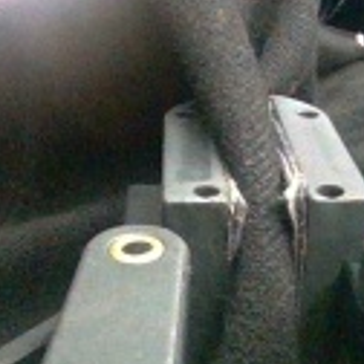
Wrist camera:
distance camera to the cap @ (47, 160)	136 mm
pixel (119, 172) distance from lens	134 mm
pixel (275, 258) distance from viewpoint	83 mm
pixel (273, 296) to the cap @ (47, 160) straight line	71 mm
